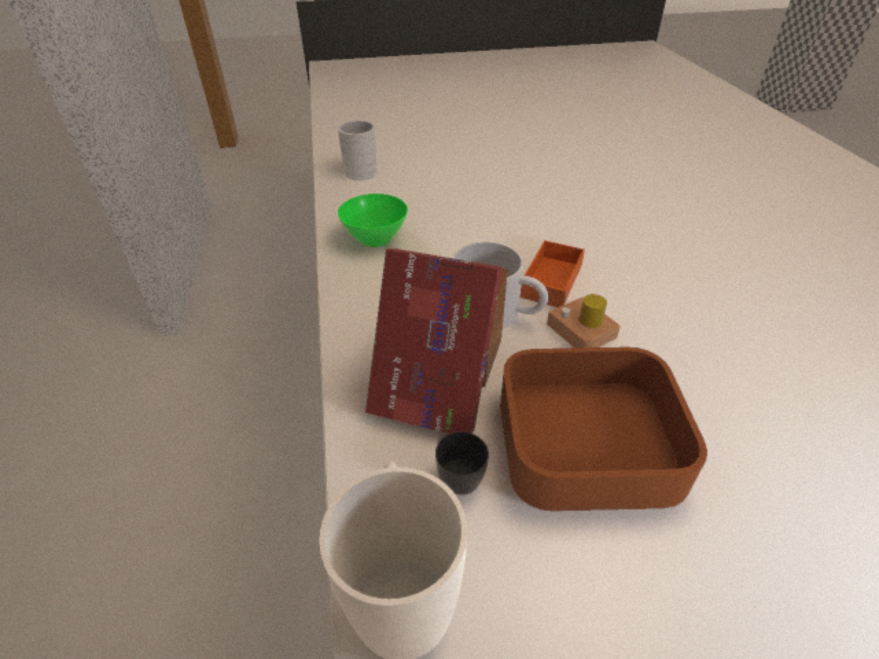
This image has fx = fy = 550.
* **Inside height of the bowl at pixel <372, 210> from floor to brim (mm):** 47
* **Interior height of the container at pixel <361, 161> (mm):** 77
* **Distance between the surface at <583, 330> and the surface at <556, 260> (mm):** 176
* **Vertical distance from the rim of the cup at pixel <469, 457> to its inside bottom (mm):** 36
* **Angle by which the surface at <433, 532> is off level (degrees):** 85
